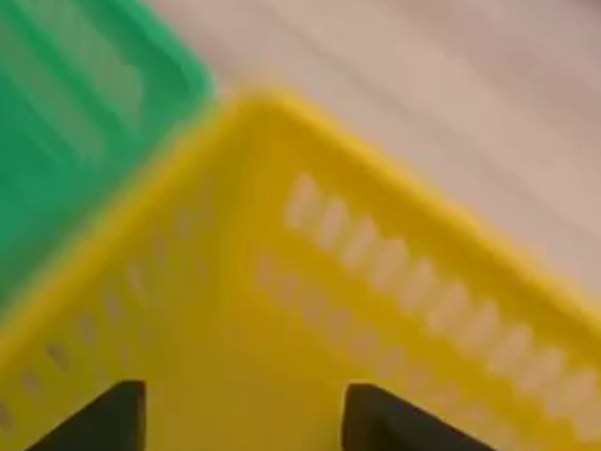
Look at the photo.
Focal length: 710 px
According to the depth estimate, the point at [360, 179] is 13.8 centimetres from the camera.
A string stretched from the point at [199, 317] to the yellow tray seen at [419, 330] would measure 5.0 centimetres.
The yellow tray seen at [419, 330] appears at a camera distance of 15.3 centimetres.
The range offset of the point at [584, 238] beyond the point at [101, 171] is 8.8 centimetres.
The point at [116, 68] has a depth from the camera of 14.7 centimetres.
